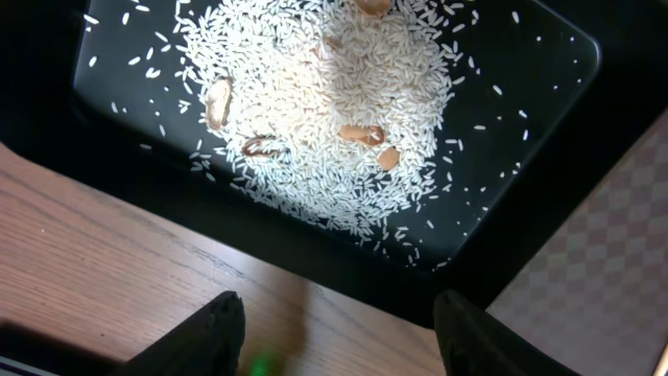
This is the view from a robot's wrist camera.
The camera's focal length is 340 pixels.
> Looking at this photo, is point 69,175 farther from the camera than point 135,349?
No
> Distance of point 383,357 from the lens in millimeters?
269
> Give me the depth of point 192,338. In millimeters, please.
67
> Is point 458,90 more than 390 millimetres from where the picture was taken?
No
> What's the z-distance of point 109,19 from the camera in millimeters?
170
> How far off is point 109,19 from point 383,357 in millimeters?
286
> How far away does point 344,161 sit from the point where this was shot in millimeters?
197
